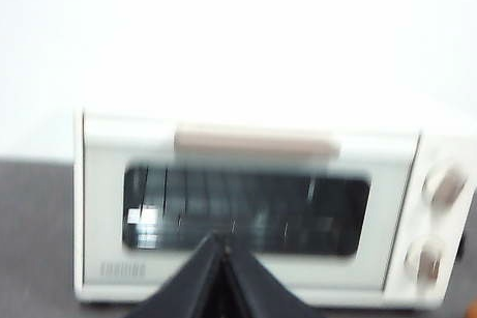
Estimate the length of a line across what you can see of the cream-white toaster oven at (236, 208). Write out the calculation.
Actual size ≈ 35.2 cm
Opposite edges: (75, 206), (468, 211)
Apparent size = sqrt((468 - 75)^2 + (211 - 206)^2) = 393 px
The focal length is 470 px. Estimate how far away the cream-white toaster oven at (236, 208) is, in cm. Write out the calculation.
Distance = focal length * actual size / apparent size = 470 * 35.2 / 393 = 42.1 cm
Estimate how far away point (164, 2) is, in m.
0.731
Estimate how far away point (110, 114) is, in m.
0.376
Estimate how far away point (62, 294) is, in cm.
46.7
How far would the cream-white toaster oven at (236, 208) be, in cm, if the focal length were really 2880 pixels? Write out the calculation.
Distance = focal length * actual size / apparent size = 2880 * 35.2 / 393 = 258.0 cm
